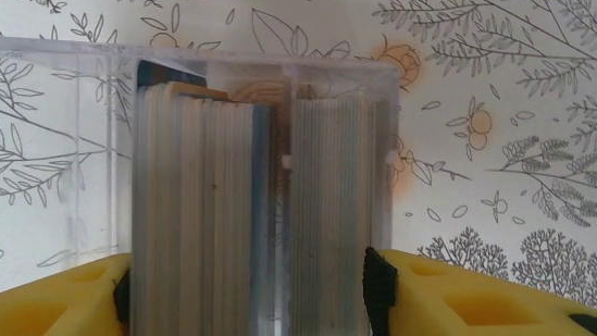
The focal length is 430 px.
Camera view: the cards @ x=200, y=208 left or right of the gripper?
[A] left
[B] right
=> A
